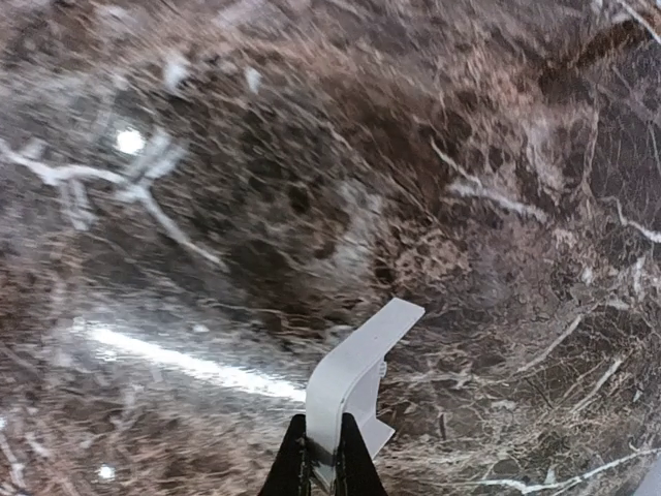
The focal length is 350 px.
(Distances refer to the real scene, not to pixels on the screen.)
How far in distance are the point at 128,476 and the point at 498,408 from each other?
7.54 inches

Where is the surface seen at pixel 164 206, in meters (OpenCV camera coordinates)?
(-0.058, -0.016, 0.122)

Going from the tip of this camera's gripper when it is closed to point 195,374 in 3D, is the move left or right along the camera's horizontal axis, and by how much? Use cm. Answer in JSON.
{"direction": "left", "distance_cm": 5.2}

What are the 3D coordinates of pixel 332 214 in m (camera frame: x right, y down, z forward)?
(0.004, -0.012, 0.125)

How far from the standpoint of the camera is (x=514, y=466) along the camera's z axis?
14.9cm

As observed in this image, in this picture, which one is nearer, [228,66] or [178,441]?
[228,66]

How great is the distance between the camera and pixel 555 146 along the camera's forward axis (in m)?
0.124

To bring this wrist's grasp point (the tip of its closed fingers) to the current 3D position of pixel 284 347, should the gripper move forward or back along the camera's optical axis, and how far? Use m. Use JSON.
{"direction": "forward", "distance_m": 0.039}

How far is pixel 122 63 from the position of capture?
0.369 ft

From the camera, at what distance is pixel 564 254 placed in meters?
0.131

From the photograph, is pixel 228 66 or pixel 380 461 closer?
pixel 228 66

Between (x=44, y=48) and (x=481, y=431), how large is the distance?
0.894 ft

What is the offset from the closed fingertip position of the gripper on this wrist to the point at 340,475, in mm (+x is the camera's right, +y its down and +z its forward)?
(4, -1, -25)

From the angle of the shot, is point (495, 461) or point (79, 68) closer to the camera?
point (79, 68)

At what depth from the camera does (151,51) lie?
0.369ft

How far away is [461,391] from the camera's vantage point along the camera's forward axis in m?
0.139

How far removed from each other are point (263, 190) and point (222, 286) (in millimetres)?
39

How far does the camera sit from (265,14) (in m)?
0.113

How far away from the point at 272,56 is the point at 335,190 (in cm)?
5.5

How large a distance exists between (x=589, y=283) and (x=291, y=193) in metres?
0.142

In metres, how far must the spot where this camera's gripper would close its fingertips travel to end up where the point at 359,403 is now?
0.013

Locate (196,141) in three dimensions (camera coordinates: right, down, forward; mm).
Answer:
(-45, -39, 119)

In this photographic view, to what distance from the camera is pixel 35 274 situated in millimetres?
124

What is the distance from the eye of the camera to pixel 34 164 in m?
0.117
